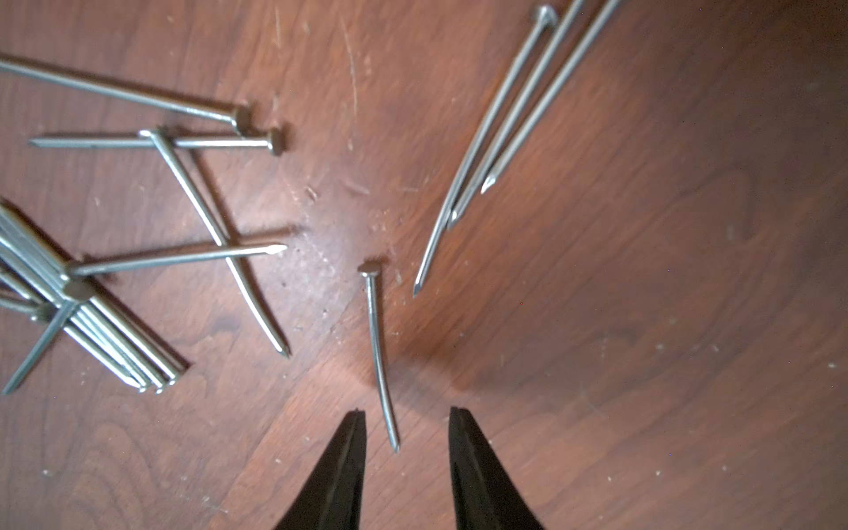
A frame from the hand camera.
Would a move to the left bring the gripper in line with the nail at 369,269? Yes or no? Yes
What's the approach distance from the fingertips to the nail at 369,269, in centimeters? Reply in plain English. Measured along the approach axis, the fingertips are short of the nail at 369,269 by 1.7 cm.
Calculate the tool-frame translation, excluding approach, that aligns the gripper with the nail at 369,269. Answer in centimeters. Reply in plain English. To line the gripper up with the nail at 369,269 in its own frame, it should move 1.3 cm to the left and 4.5 cm up.
